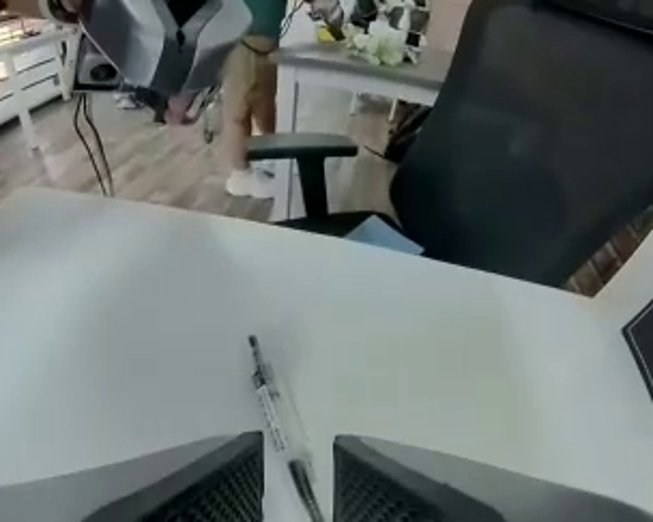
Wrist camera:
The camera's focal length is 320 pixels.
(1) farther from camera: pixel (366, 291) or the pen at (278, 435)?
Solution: Pixel (366, 291) sits farther back.
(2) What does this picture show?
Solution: A gripper's two dark textured fingers point at a pen on a white table, with a black office chair, a standing person's legs and another desk in the background.
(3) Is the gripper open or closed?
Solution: The gripper is open, with a gap between its two fingers.
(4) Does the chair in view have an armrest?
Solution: Yes, a black one.
